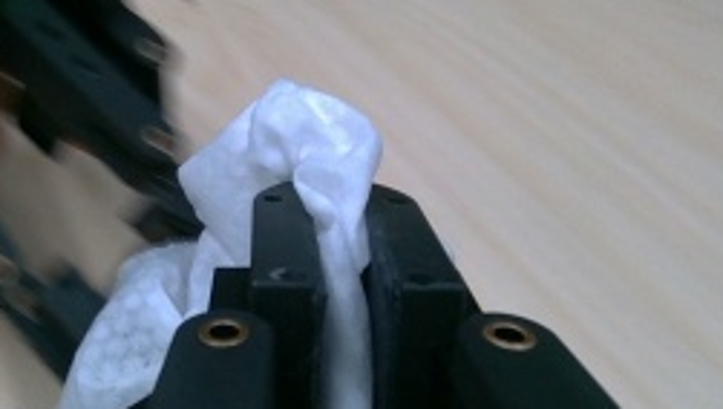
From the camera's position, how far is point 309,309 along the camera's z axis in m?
0.069

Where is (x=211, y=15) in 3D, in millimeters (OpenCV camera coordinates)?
(-72, -91, 292)

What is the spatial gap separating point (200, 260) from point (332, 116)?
0.031 metres

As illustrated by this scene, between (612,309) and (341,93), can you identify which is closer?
(612,309)

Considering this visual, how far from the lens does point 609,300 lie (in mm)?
217

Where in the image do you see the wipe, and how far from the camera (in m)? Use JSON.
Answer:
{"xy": [298, 165], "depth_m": 0.087}

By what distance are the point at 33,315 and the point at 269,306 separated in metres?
0.067

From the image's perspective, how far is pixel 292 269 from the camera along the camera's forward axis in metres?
0.071

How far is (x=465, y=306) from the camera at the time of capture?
7.4 centimetres

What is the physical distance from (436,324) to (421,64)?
0.231 meters

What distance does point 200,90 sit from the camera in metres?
0.255

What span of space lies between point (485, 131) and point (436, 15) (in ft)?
0.283

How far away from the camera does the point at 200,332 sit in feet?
0.208

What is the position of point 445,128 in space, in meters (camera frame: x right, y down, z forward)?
(0.033, -0.031, 0.263)

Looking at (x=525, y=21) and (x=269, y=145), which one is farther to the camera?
(x=525, y=21)

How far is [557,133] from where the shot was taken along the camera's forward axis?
27.2 cm

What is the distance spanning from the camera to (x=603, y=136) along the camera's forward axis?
274mm

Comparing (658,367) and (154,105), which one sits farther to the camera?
(658,367)
